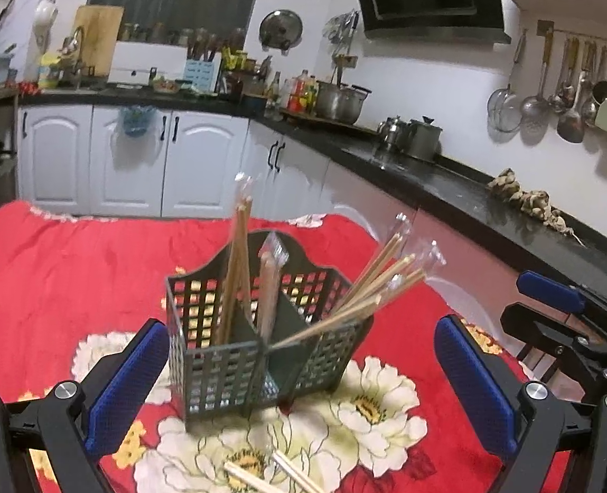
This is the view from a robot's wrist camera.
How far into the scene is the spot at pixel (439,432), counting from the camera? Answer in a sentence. Seen from the camera, the spot at pixel (439,432) lies at a depth of 29.9 cm.
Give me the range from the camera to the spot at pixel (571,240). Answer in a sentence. Looking through the camera, the spot at pixel (571,240) is about 65.1 cm away.
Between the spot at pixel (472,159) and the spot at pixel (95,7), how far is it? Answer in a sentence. The real-world distance between the spot at pixel (95,7) and the spot at pixel (472,159) is approximately 223.9 cm.
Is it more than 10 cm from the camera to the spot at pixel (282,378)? Yes.
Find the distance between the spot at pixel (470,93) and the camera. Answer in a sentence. Measured from the camera, the spot at pixel (470,93) is 106.3 cm away.
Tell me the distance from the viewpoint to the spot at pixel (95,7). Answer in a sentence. The camera sees the spot at pixel (95,7) at a depth of 127.6 cm.
